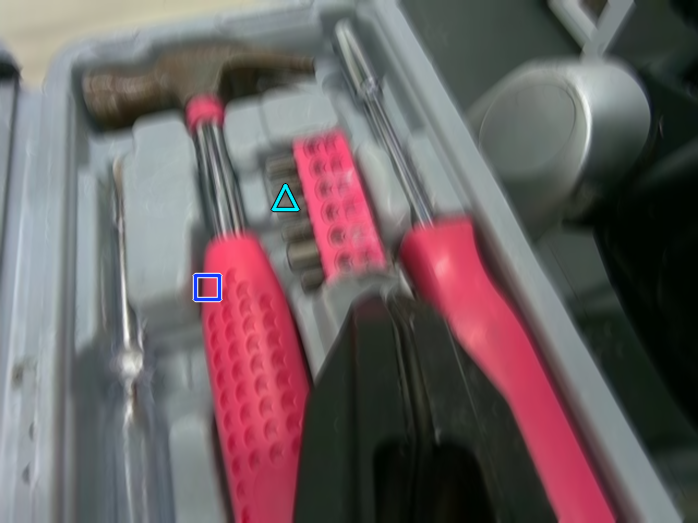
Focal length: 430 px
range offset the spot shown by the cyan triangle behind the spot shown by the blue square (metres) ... 0.02
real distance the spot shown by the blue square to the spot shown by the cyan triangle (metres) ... 0.03
